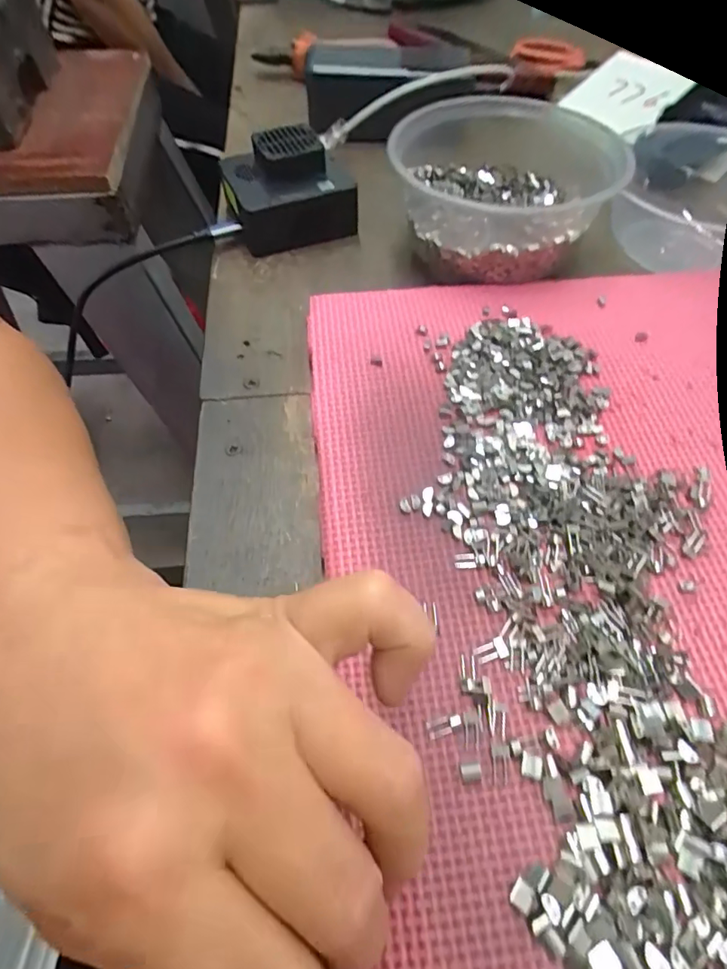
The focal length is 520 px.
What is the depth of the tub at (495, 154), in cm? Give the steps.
Edges: (388, 160), (635, 160)
Real size ≈ 15.6 cm
Size in the image = 635 - 388 = 247 px
Depth = focal length · real size / size in the image = 520 · 15.6 / 247 = 32.8 cm
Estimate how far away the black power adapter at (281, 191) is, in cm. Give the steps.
Edges: (228, 207), (353, 179)
Real size ≈ 8.8 cm
Size in the image = √((353 - 228)² + (207 - 179)²) = 128 px
Depth = focal length · real size / size in the image = 520 · 8.8 / 128 = 35.8 cm
